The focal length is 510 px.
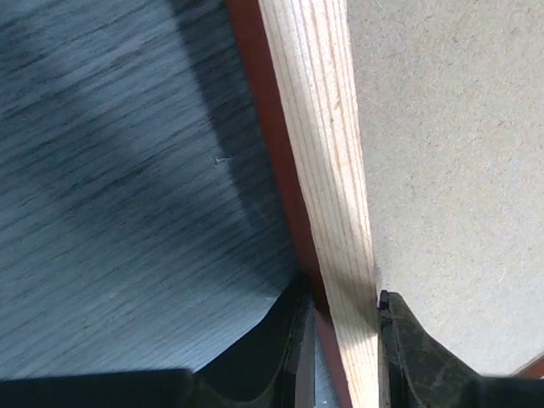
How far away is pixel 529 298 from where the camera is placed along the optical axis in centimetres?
21.3

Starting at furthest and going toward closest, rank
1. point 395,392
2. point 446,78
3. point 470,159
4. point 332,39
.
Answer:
point 470,159 > point 446,78 > point 332,39 > point 395,392

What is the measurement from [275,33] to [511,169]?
9.6cm

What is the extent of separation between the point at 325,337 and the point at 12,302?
0.085 metres

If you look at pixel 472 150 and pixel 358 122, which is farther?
pixel 472 150

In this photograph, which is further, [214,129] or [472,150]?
[472,150]

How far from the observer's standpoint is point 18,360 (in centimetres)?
12.2

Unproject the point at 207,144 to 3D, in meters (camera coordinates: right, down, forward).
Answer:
(-0.013, -0.012, 0.109)

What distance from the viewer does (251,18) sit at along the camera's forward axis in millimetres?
87

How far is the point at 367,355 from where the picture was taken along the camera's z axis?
163 mm

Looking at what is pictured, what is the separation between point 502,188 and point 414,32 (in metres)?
0.070

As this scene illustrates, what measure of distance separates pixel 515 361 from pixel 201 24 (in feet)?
0.805

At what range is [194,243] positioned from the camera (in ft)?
0.403

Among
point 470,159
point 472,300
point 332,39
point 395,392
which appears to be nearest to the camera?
point 395,392

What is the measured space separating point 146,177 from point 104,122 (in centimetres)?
1.4

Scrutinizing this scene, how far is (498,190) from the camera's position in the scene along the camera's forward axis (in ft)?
0.497

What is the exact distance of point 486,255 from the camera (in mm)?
172

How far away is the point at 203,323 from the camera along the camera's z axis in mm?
141

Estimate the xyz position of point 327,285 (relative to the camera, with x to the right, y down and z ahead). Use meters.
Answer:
(0.015, 0.021, 0.131)

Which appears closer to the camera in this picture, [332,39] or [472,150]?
[332,39]

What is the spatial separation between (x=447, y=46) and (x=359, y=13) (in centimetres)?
2.6

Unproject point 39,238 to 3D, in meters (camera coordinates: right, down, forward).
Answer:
(-0.044, 0.007, 0.106)

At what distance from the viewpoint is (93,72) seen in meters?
0.092
